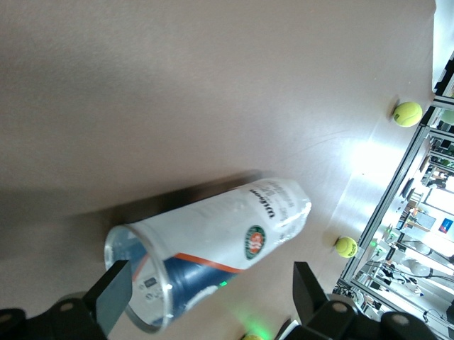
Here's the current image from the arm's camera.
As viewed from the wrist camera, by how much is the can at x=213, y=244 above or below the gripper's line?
Up by 7 mm.
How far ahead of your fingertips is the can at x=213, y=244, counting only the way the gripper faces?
About 35 mm.
